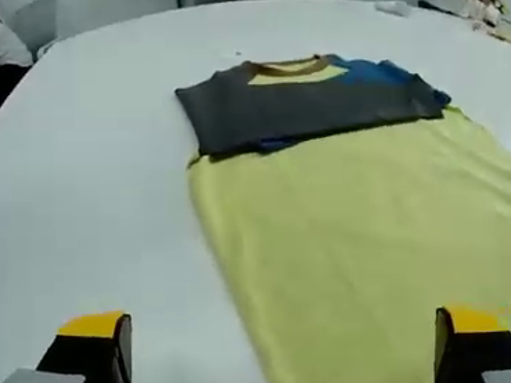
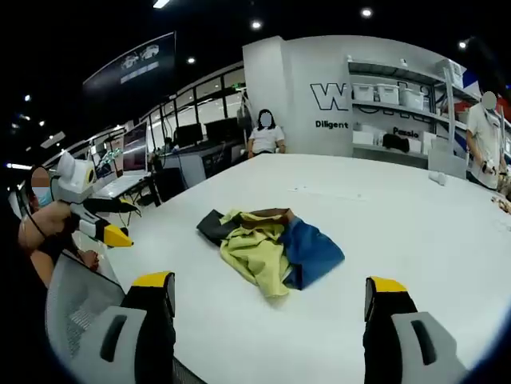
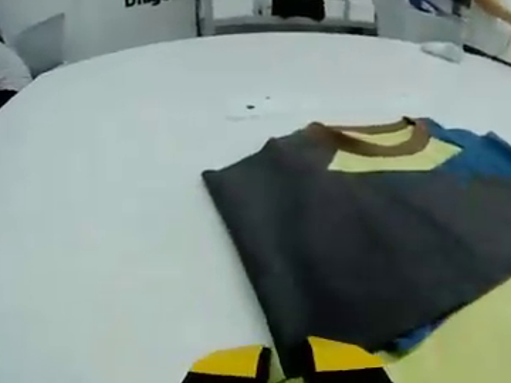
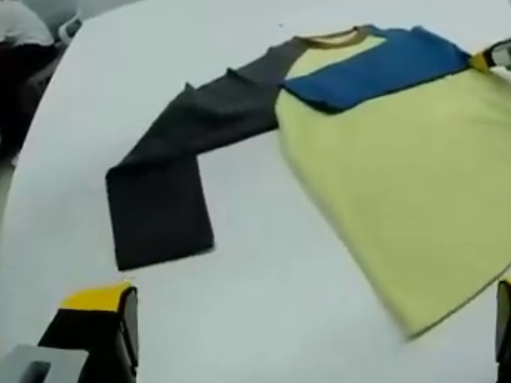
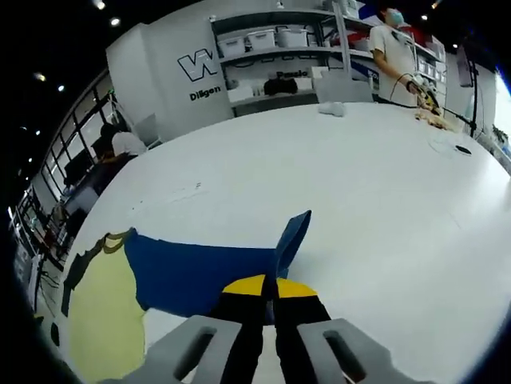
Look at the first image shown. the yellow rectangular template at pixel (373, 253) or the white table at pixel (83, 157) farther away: The white table.
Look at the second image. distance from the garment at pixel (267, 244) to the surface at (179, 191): 249 centimetres.
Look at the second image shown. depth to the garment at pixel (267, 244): 32 centimetres.
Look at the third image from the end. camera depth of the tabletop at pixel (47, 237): 18 centimetres.
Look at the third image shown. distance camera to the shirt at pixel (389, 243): 16 centimetres.
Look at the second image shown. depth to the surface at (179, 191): 240 centimetres.
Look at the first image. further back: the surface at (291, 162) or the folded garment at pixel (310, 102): The folded garment at pixel (310, 102).
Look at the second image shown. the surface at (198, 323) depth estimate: 19 centimetres.
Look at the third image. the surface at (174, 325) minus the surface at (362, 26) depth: -180 centimetres.
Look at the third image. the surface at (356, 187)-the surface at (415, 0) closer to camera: The surface at (356, 187).
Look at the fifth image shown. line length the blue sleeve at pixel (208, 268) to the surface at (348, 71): 227 centimetres.
